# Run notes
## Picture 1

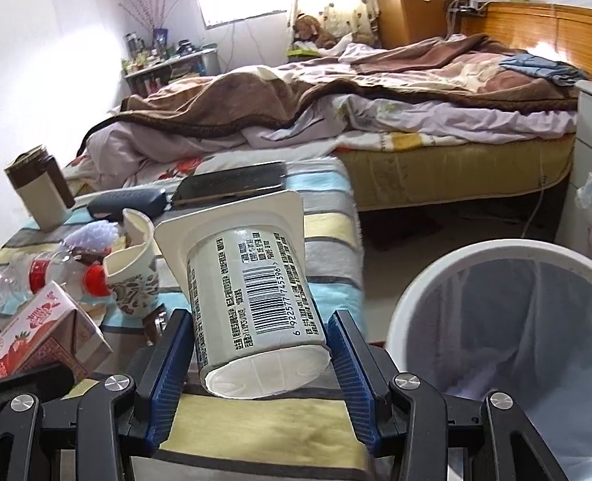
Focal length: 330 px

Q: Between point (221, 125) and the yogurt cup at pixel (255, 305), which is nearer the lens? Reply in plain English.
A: the yogurt cup at pixel (255, 305)
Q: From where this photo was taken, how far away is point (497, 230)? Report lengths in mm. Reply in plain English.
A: 1013 millimeters from the camera.
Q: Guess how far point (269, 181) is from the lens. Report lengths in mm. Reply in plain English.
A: The depth is 415 millimeters.
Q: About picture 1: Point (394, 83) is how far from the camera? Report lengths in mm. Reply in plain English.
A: I'd estimate 1120 millimeters.
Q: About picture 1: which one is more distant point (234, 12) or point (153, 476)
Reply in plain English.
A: Probably point (234, 12).
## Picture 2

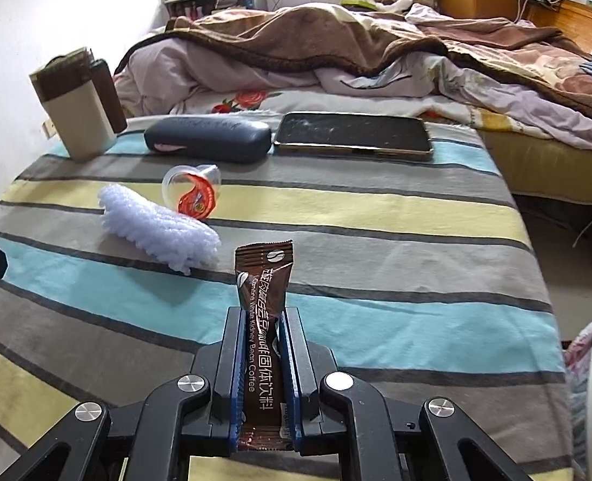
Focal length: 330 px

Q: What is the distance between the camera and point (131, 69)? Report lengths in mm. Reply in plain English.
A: I'd say 650 millimeters.
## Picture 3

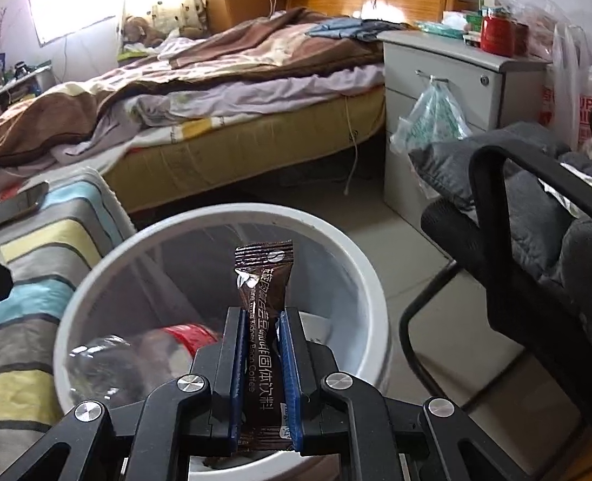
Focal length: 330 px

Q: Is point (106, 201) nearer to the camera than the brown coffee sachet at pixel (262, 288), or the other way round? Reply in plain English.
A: The brown coffee sachet at pixel (262, 288), by the look of it.
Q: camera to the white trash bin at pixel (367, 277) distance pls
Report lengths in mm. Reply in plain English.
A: Looks like 222 millimeters.
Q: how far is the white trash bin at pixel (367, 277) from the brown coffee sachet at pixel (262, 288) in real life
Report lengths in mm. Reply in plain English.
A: Somewhere around 111 millimeters.
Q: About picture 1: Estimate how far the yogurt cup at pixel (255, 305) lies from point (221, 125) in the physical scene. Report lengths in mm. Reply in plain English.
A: That's roughly 879 millimeters.
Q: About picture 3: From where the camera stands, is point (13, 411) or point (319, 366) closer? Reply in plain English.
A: Point (319, 366).
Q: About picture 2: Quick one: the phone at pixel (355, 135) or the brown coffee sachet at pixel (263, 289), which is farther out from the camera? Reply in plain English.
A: Farther: the phone
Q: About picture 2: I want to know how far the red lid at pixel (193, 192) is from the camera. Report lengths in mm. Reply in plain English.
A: 255 millimeters from the camera.
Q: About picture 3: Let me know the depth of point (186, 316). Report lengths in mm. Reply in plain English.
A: The camera is 332 millimeters from point (186, 316).
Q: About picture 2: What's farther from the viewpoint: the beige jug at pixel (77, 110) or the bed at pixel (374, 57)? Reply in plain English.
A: It would be the bed.
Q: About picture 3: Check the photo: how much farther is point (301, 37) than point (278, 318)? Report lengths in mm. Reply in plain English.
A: 932 millimeters farther.
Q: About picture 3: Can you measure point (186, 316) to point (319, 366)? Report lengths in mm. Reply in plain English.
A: My estimate is 275 millimeters.
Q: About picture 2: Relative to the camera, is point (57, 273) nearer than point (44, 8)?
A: Yes.
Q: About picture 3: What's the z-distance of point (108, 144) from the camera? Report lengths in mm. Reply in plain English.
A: The depth is 758 millimeters.
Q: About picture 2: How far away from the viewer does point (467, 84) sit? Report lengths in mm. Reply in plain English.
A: Close to 676 millimeters.
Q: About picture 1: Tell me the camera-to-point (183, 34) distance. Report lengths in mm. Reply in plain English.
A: It's 2404 millimeters away.
